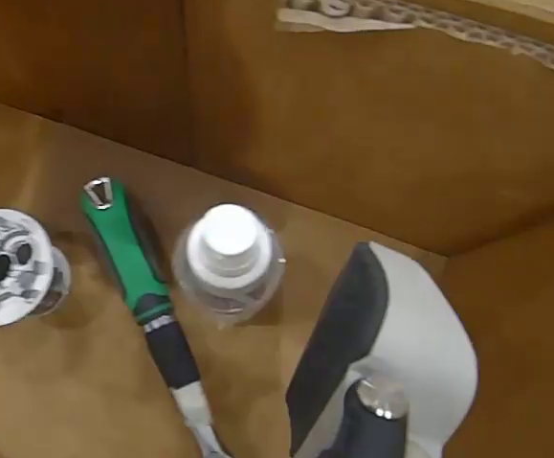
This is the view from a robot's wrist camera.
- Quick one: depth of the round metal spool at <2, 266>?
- Around 19.8 cm.
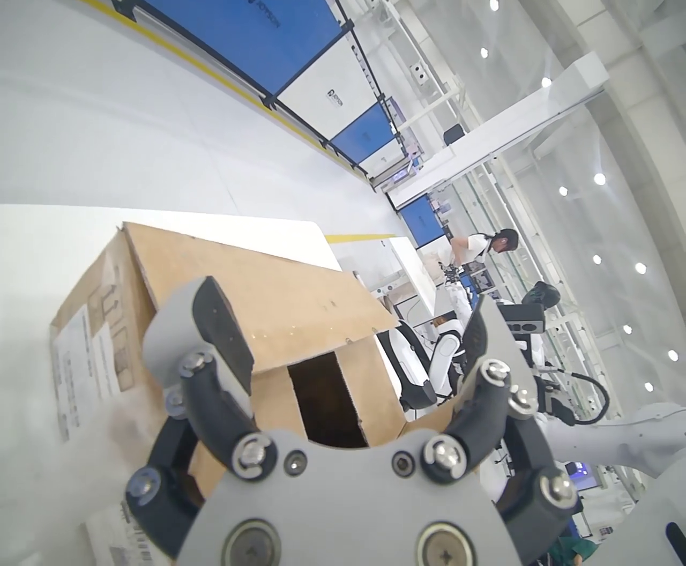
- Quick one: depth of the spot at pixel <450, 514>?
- Around 4.9 cm.
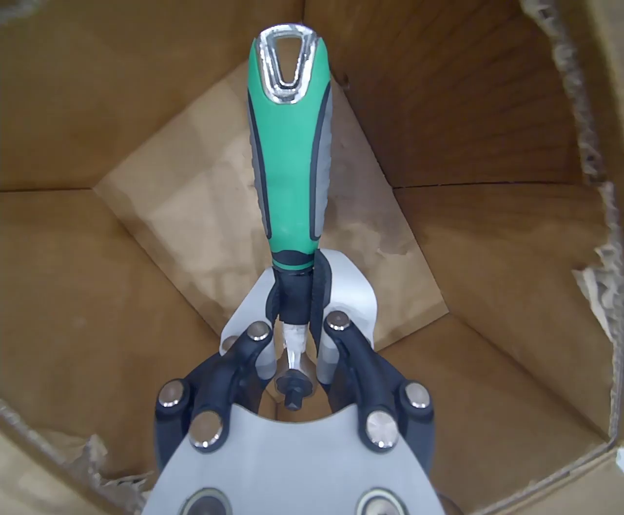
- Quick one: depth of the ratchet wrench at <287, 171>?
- Around 9.0 cm.
